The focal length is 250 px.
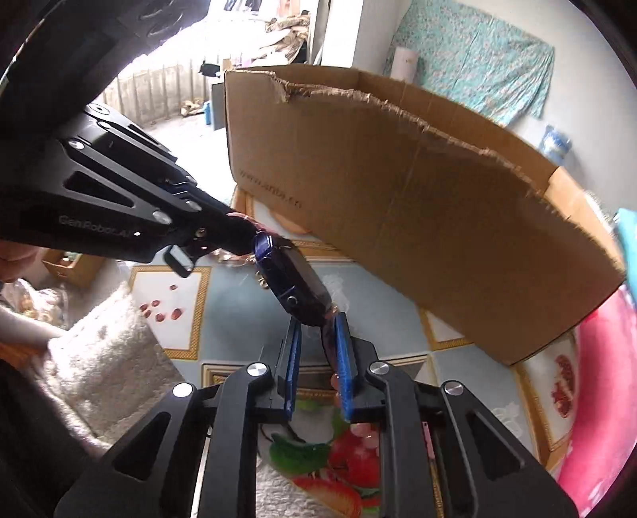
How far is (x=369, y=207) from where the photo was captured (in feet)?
0.451

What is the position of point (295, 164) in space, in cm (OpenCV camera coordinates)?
(-1.4, -6.6, 15.4)

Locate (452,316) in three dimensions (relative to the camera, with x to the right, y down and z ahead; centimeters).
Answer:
(9.1, 3.5, 14.2)

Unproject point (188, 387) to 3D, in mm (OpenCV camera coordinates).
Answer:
(-39, 38, 61)

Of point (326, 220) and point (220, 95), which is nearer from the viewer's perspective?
point (326, 220)

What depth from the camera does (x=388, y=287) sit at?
16.3 cm

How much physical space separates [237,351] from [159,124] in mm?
2337

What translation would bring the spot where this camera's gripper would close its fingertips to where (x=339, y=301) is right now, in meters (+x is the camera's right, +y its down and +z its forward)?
(0.014, -0.013, 0.022)

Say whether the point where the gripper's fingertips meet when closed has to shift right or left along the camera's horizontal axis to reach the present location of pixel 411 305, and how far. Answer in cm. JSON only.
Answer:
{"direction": "right", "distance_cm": 6.4}

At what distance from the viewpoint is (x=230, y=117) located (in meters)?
0.168

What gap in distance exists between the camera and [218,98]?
1153 millimetres

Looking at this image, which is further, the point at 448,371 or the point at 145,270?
the point at 145,270

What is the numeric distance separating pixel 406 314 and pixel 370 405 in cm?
10.1

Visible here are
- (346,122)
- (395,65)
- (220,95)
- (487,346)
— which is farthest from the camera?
(395,65)

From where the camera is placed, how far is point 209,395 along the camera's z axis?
63 mm

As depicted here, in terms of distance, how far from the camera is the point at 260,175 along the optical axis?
7.27 inches

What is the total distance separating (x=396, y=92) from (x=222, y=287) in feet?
1.109

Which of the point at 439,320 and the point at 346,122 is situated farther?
the point at 439,320

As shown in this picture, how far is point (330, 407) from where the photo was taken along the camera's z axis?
0.360 feet

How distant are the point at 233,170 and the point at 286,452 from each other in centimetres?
22.2

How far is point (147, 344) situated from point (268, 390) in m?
0.147

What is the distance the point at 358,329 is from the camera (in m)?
0.141

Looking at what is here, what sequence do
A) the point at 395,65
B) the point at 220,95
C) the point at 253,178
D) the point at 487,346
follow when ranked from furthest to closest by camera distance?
1. the point at 395,65
2. the point at 220,95
3. the point at 253,178
4. the point at 487,346

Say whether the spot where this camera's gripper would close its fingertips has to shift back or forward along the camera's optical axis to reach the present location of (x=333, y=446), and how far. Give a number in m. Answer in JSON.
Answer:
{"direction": "back", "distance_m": 0.031}

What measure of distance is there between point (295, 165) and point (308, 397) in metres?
0.141

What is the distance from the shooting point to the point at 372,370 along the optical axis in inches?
2.80

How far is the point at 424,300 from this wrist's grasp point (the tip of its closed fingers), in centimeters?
7.6
